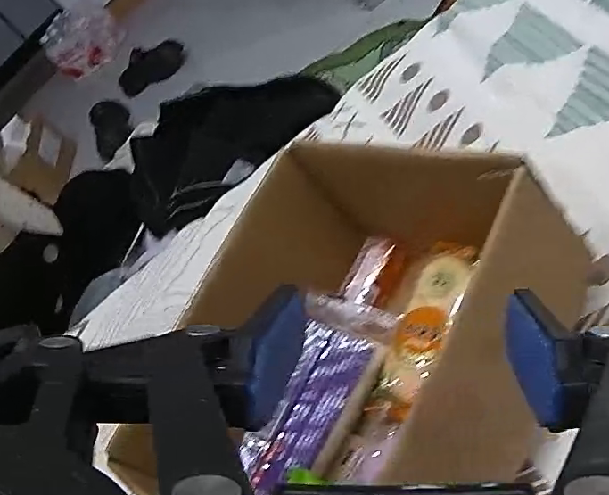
**Determine the distance from pixel <66, 259> to pixel <607, 441>. Give it in inches. A rough figure will do. Tell me briefly.**
approx 55 in

**What's the camera depth reading for pixel <12, 259> in inches? A rough figure will do. Answer in a sentence.**
It's 46 in away.

**Does pixel <607, 441> lie farther from the camera than pixel <70, 202>?**
no

**Checking: how far is pixel <66, 259> from my camera right now in inches? A rough figure will do. Tell me briefly.**
About 53 in.

**From this vantage point, how far off is pixel <514, 216> in inches? A rough figure will do. Tell me briefly.**
Approximately 10 in.

**is pixel <191, 79> closer than 100 in to the camera**
yes

